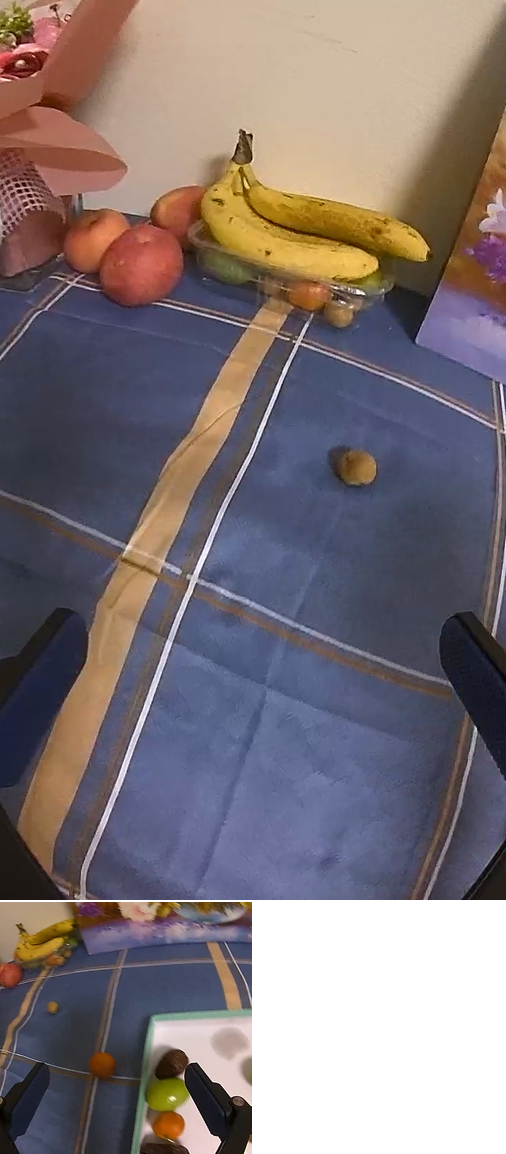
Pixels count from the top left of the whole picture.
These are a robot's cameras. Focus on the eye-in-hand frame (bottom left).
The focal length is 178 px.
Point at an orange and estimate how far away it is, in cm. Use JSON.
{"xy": [102, 1065], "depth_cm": 22.4}
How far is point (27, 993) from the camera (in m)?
0.427
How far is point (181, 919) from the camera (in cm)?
32.1
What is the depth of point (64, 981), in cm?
39.9
